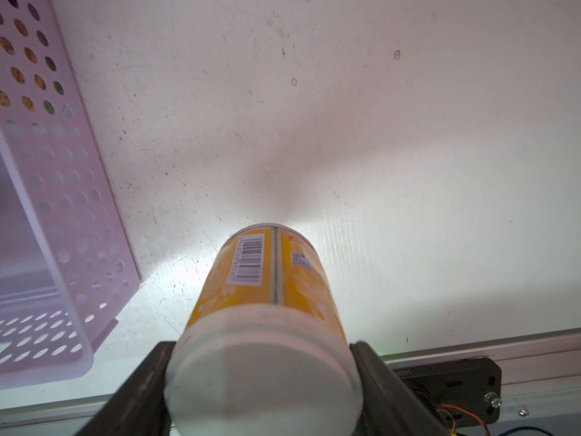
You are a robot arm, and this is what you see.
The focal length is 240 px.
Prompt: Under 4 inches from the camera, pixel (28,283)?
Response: no

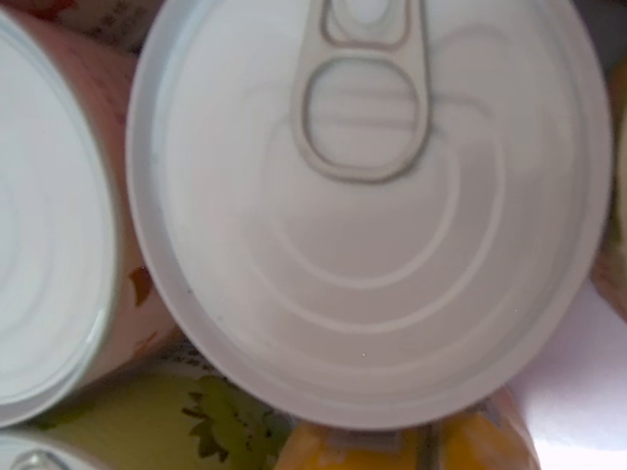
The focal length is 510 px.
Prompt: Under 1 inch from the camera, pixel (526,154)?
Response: no

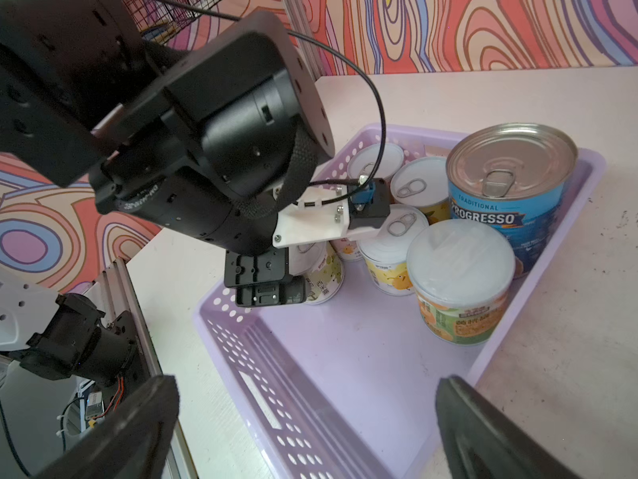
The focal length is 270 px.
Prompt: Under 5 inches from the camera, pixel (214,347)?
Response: no

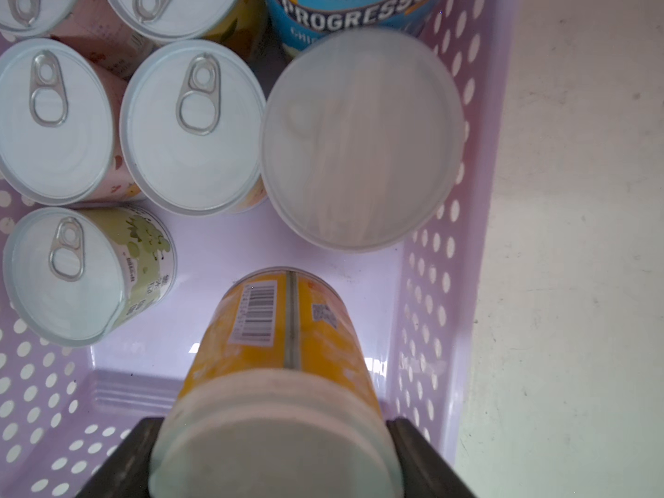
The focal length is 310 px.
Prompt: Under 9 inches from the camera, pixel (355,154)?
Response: yes

